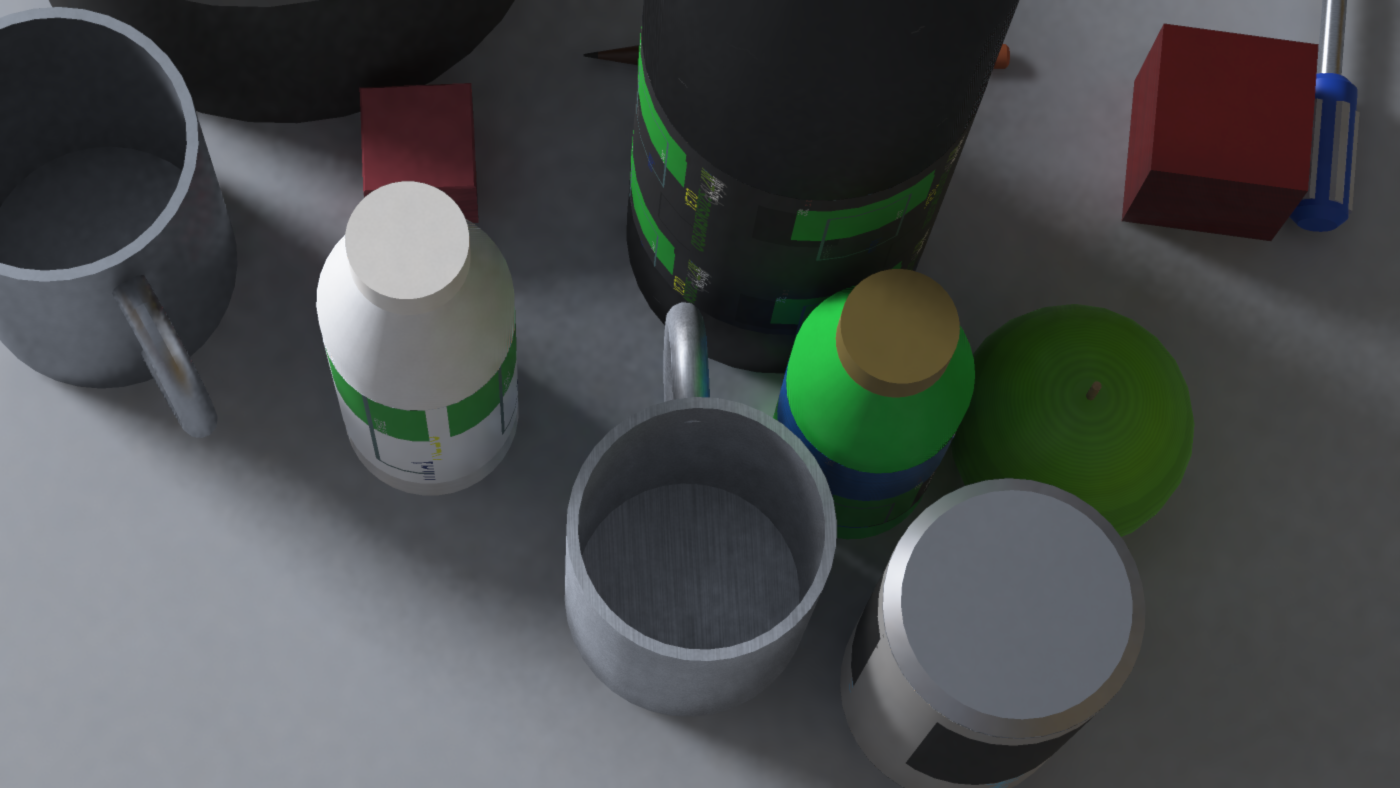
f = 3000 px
Q: I'd like the distance from the camera to the mug seen at (695, 543).
A: Its depth is about 86.6 cm.
Q: Which of the cube seen at (421, 140) and the can seen at (991, 636) is the camera farther from?
A: The cube, by depth.
Q: How far is the bottle seen at (878, 394) from me, looking through this camera?
A: 75.8 cm or so.
Q: What's the depth of the surface at (848, 427) in this frame?
A: Approximately 77.6 cm.
Q: What's the distance from my viewpoint to the surface at (1239, 70)?
A: The camera is 86.8 cm from the surface at (1239, 70).
Q: how far apart the cube seen at (421, 140) and the can seen at (991, 636)
A: Estimated: 23.7 cm.
Q: Is the separation between the surface at (585, 667) and the camera under 160 cm? Return a boolean.
A: True
Q: Estimate the camera's range to the surface at (630, 696).
A: That's 84.7 cm.
